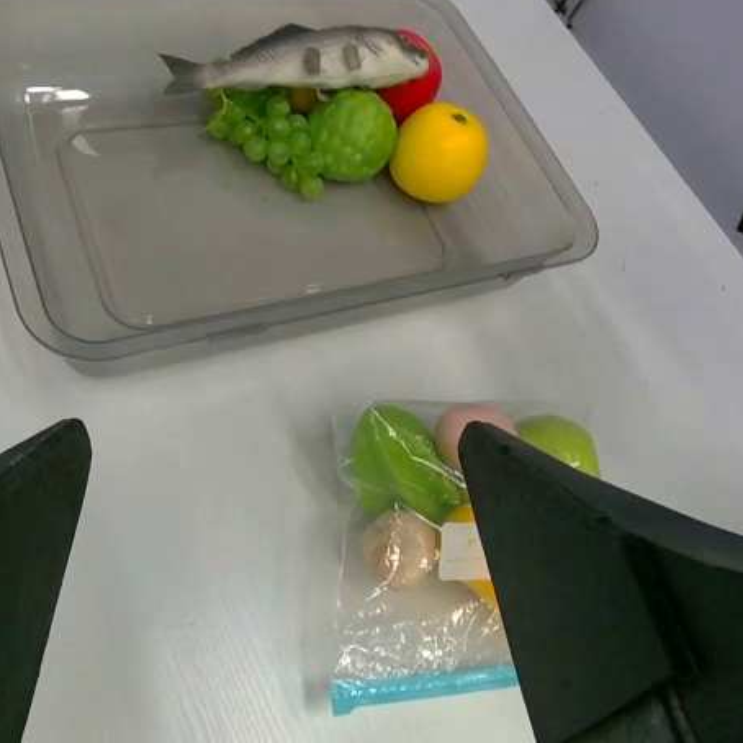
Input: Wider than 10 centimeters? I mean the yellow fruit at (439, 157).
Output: No
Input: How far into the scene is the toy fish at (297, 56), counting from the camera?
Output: 48.6 centimeters
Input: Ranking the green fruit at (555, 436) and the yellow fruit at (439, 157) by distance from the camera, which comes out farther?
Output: The yellow fruit
